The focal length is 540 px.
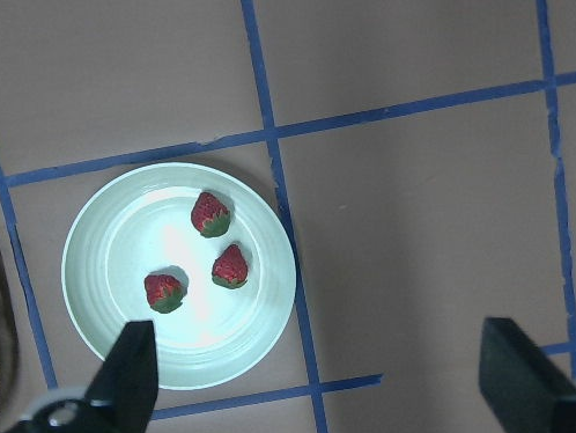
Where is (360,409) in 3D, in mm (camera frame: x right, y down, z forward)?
(67, 178, 506)

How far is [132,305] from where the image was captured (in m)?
0.478

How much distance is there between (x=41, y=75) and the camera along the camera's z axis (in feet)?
1.465

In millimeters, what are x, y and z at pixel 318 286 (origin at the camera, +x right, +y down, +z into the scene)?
(27, 62, 484)

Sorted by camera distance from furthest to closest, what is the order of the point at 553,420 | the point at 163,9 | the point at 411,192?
the point at 411,192, the point at 163,9, the point at 553,420

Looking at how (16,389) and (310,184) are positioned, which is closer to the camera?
(310,184)

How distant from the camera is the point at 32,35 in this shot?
1.445 feet

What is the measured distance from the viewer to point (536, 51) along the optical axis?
449mm

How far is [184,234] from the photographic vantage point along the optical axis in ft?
1.536

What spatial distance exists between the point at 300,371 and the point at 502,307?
191 mm

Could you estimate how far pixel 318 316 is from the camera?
0.489m

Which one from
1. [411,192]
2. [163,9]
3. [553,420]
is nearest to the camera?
[553,420]

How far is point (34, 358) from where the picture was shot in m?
0.493

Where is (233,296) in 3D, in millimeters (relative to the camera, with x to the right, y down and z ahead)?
(-48, 71, 478)

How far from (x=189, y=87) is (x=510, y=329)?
1.212ft

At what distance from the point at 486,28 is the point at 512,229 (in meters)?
0.173

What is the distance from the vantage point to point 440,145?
18.17 inches

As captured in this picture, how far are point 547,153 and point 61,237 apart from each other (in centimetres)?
42.7

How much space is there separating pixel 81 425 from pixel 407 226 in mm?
404

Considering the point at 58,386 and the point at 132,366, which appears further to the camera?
the point at 58,386

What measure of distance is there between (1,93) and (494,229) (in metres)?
0.438

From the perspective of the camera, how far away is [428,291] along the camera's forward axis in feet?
1.593

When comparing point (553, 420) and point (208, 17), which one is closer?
point (553, 420)
